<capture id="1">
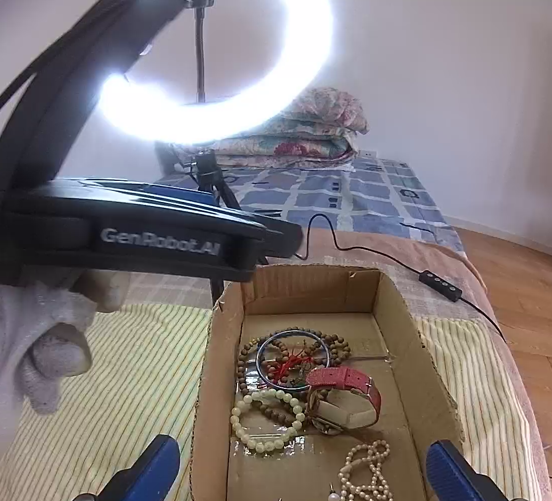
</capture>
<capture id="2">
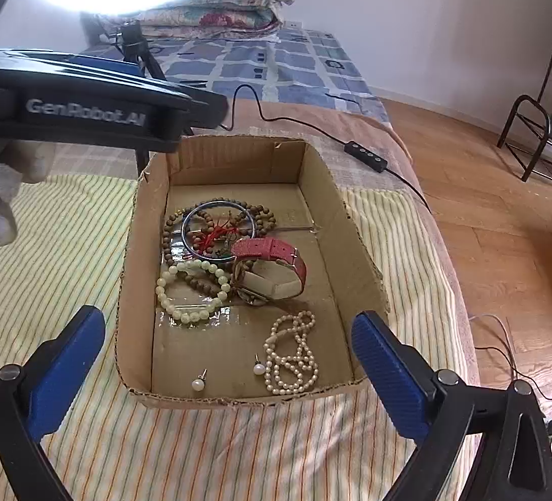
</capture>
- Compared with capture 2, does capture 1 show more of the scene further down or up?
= up
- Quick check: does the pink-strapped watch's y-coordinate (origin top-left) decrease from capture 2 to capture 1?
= no
